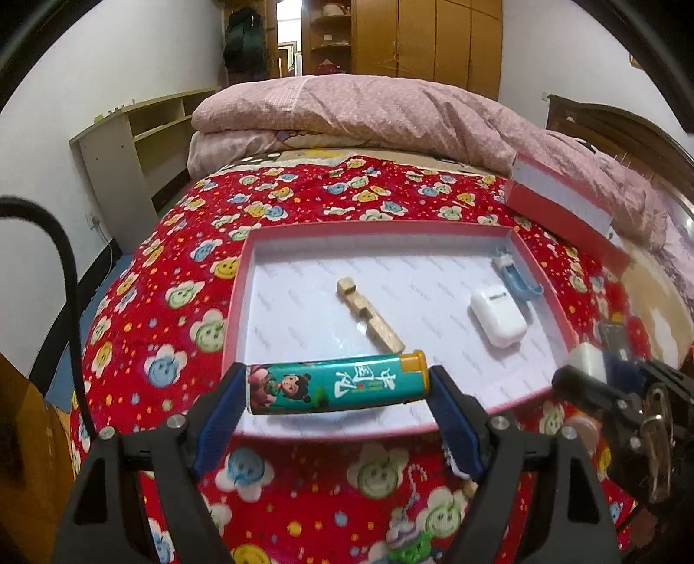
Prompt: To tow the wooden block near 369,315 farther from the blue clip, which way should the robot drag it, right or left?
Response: left

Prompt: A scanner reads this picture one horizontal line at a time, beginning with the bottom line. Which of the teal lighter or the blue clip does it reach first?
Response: the teal lighter

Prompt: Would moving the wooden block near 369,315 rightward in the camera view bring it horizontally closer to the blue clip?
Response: yes

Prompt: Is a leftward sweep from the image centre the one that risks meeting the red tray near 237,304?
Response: yes

